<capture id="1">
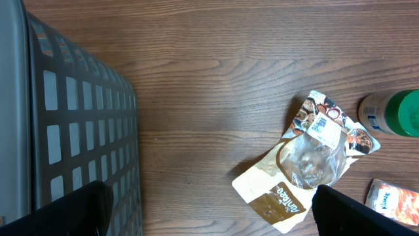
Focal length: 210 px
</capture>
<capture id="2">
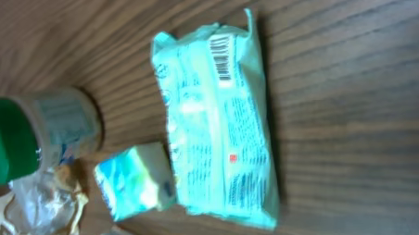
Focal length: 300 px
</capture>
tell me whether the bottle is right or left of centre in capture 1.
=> right
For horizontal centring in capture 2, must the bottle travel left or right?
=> right
